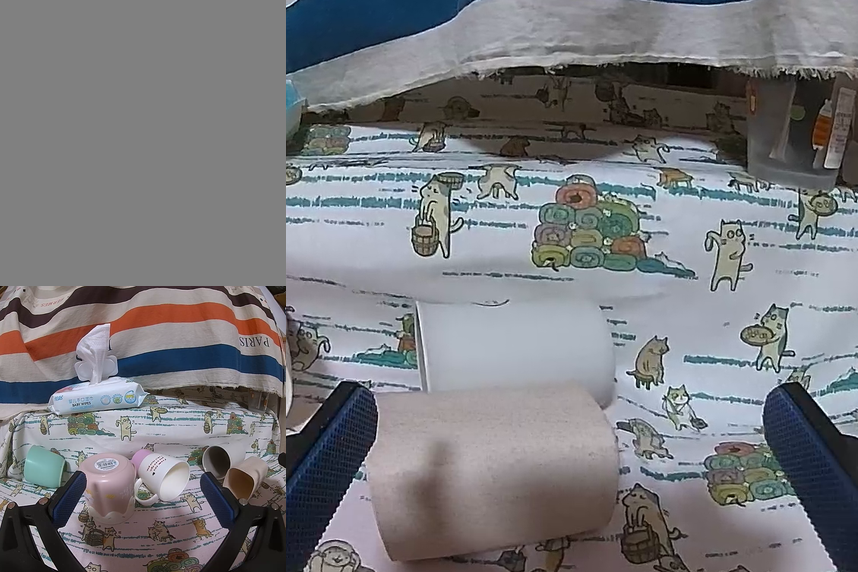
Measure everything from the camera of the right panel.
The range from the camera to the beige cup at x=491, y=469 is 0.169 m.
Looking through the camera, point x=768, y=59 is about 0.249 m away.
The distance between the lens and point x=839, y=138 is 0.282 m.
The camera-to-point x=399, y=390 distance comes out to 0.307 m.
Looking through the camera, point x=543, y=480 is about 0.176 m away.
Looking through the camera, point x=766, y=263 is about 0.317 m away.
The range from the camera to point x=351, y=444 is 0.096 m.
